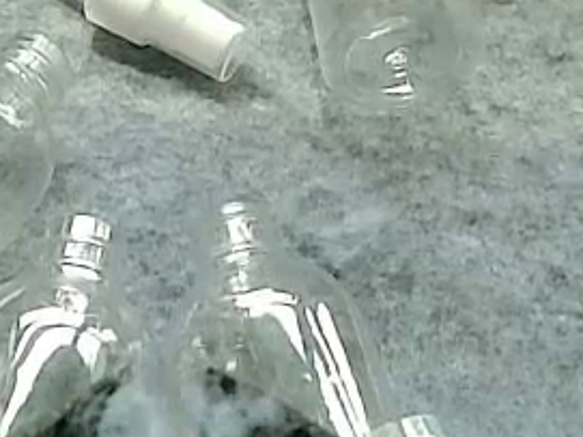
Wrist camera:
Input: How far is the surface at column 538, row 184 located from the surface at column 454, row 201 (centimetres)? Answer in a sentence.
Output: My estimate is 2.6 cm.
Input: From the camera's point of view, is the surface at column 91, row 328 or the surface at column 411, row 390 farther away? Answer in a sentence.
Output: I think the surface at column 411, row 390.
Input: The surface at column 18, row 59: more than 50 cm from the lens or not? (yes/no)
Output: no
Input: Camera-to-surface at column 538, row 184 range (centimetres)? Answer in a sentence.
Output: It's 26.6 cm away.
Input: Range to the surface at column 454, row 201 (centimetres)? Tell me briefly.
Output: Looks like 25.6 cm.
